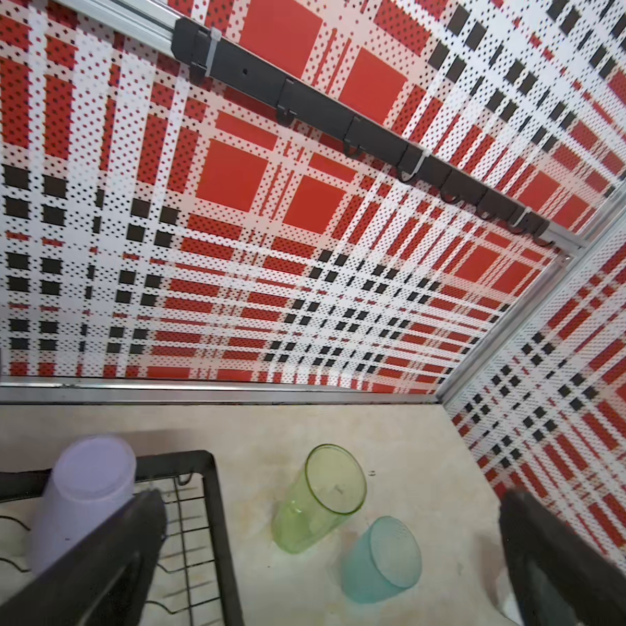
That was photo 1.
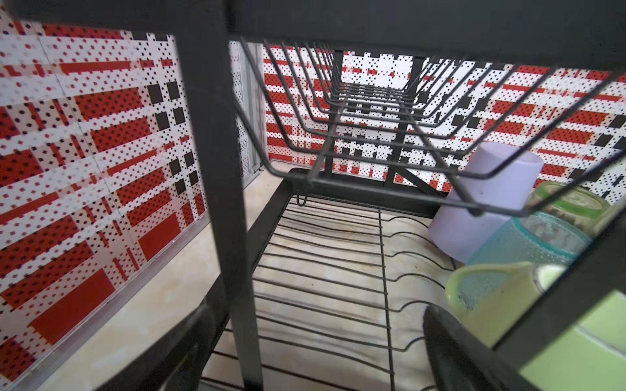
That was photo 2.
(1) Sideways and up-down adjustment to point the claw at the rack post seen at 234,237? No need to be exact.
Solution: 27 mm to the left and 44 mm up.
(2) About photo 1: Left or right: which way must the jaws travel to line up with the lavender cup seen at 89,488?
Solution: Left, no doubt.
